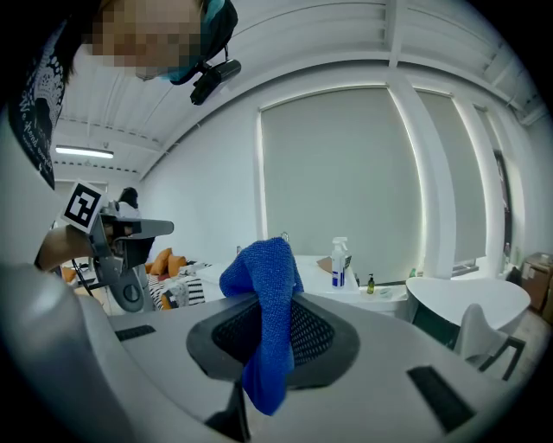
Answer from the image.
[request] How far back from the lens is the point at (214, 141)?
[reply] 141.7 centimeters.
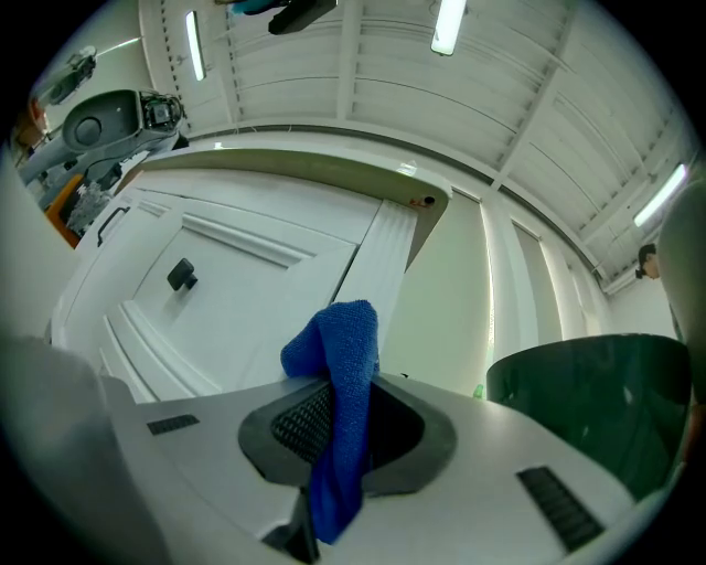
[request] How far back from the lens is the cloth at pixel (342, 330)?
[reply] 8.7 centimeters.
